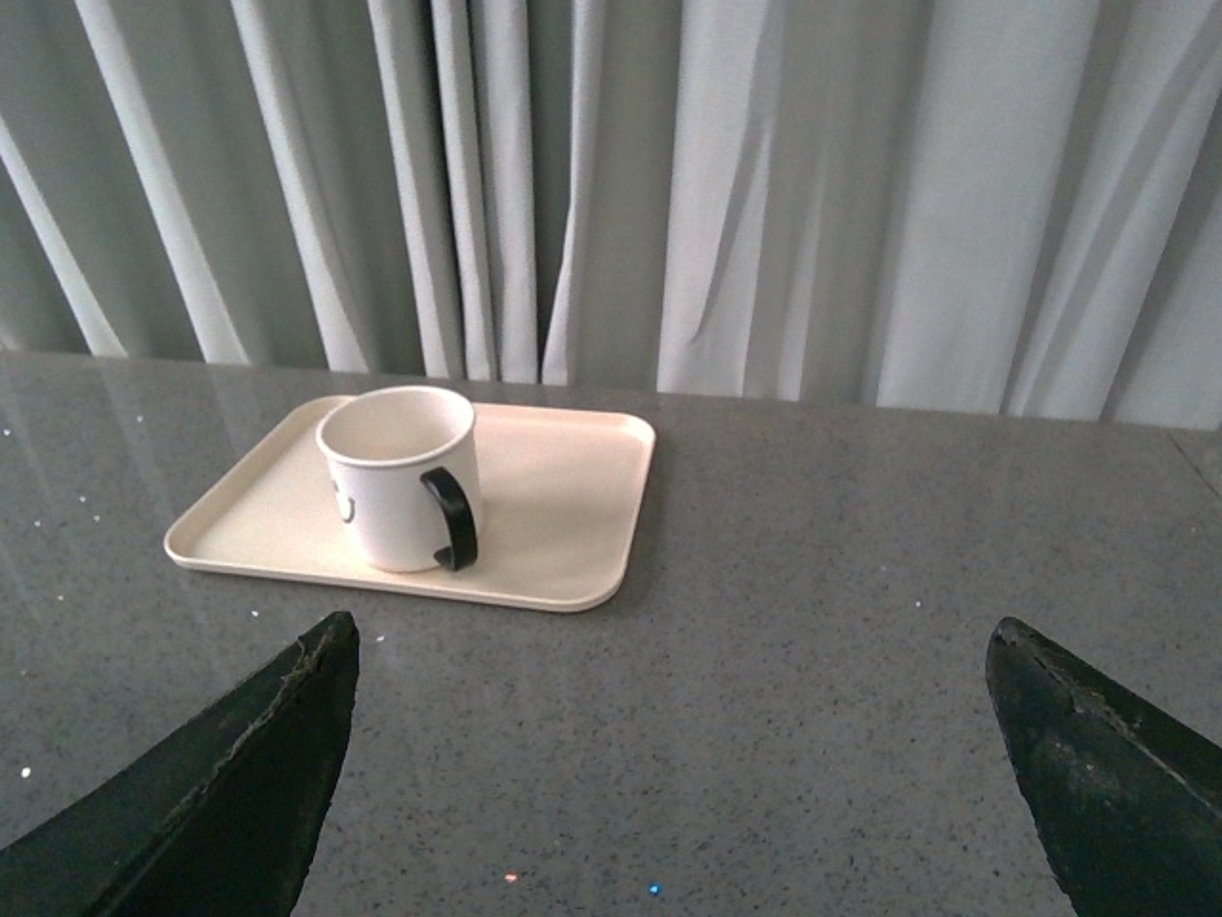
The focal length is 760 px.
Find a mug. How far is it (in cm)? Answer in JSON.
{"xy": [401, 434], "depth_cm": 51.1}
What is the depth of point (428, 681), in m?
0.405
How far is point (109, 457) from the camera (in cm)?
60.8
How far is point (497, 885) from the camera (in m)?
0.311
